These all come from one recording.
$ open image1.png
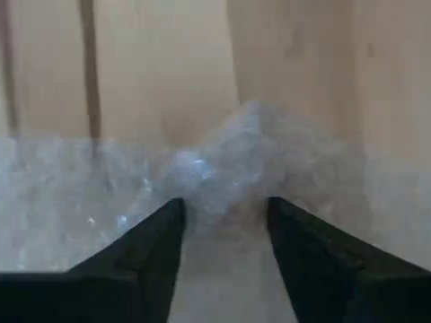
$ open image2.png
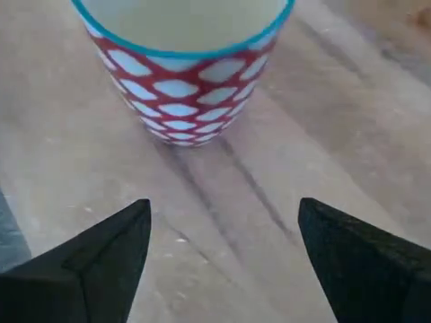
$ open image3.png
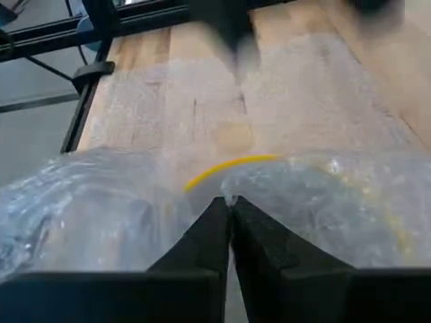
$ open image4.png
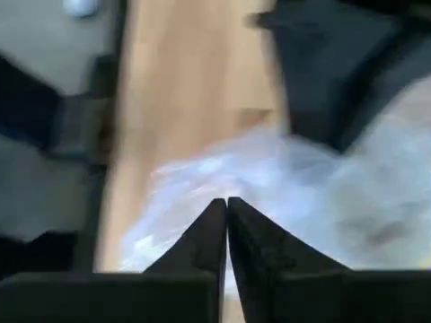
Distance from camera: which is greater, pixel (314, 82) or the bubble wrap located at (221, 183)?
the bubble wrap located at (221, 183)
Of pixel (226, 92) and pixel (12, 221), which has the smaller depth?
pixel (226, 92)
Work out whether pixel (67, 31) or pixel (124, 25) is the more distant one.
pixel (67, 31)
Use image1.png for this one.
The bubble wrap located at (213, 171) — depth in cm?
~10.0cm
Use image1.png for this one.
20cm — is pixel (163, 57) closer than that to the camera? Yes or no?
yes
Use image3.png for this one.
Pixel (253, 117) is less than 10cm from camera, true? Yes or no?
no
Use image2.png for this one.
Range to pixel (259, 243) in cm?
~16.8cm
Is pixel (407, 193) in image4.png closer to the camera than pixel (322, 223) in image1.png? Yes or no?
no
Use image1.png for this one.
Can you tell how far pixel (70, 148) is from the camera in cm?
~10.0cm
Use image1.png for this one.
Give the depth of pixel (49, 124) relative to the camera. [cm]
~9.8cm
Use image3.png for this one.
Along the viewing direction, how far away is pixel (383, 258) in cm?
~18.4cm
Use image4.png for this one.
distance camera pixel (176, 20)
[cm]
~27.7cm
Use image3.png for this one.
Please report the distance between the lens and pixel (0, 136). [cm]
~172.6cm
